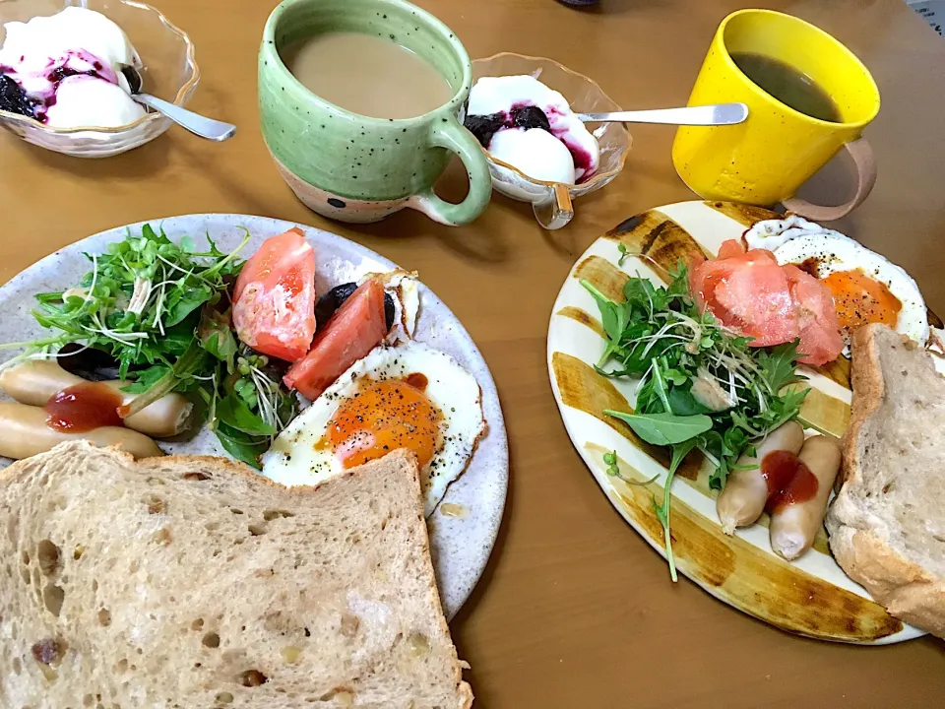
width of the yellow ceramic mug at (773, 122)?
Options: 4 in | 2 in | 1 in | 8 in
4 in

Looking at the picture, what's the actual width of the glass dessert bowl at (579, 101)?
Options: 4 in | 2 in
4 in

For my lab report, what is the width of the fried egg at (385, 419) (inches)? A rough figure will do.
4 in

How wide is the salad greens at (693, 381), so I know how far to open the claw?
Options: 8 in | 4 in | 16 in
4 in

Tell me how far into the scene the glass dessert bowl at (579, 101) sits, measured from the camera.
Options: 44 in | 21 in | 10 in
21 in

